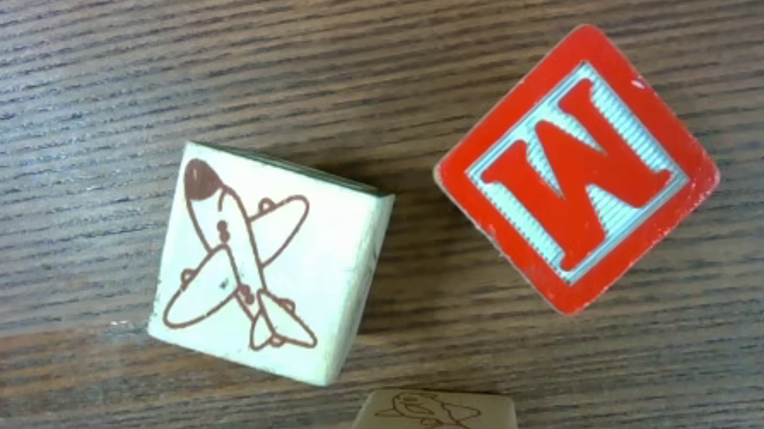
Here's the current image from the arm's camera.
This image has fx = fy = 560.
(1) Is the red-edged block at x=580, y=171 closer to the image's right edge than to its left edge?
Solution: yes
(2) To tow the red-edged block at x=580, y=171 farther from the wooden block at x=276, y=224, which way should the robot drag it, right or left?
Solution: right
